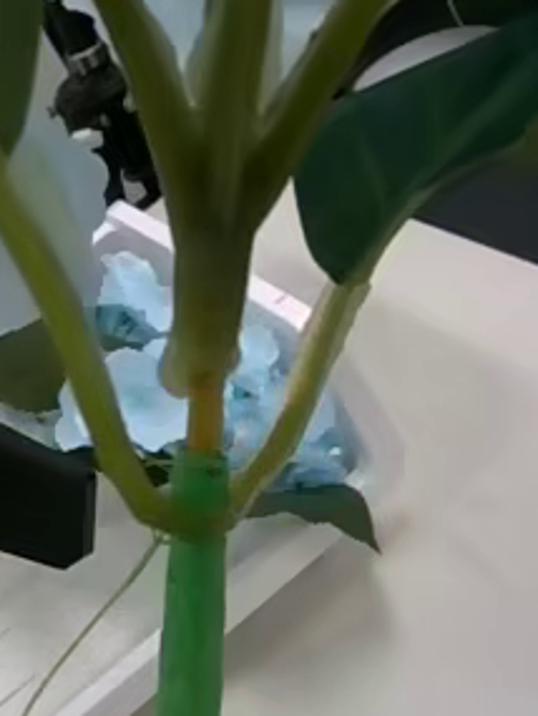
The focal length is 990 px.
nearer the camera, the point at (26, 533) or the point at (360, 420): point at (26, 533)
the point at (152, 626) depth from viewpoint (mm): 547
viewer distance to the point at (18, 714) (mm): 535
